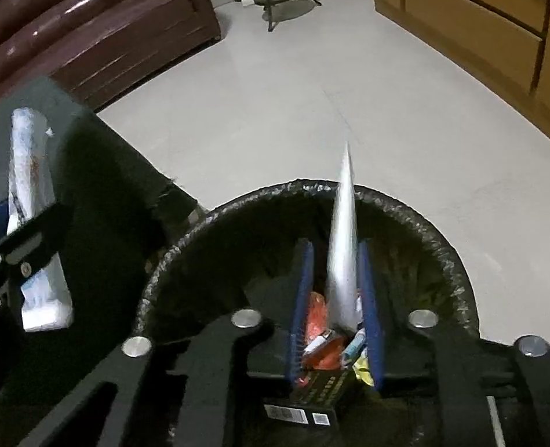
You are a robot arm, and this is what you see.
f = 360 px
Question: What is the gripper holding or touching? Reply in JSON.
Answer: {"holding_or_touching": "a thin, pointed white object"}

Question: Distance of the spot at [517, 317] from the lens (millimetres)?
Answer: roughly 562 mm

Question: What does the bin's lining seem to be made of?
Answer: It seems to be made of thin black plastic.

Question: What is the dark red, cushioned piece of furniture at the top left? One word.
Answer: Sofa

